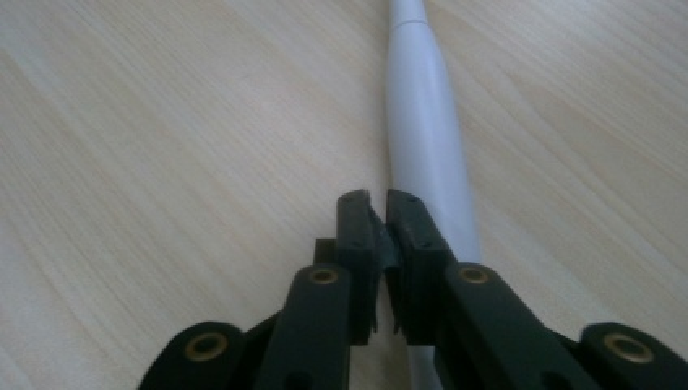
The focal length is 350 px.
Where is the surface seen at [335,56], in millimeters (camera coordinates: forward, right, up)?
(151, -4, 59)

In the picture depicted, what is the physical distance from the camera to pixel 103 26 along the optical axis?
0.15m

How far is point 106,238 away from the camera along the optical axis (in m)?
0.13

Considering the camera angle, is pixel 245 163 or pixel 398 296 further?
pixel 245 163

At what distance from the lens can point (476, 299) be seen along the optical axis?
6.2 cm

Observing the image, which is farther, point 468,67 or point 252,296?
point 468,67

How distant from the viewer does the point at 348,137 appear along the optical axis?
0.14 m

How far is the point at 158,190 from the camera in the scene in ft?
0.43

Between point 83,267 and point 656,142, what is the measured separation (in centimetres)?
22.7

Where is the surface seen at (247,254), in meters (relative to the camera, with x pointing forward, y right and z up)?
(0.126, -0.034, -0.021)

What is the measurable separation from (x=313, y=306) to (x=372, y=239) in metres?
0.02

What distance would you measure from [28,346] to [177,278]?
0.165 ft

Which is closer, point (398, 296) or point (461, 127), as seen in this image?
point (398, 296)

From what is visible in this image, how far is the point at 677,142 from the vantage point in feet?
0.48

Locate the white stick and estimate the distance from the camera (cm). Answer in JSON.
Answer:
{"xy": [425, 137], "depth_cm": 12.4}

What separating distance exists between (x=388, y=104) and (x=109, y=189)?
0.360 ft

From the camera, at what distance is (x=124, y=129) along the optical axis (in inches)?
5.43

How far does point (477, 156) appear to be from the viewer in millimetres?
141
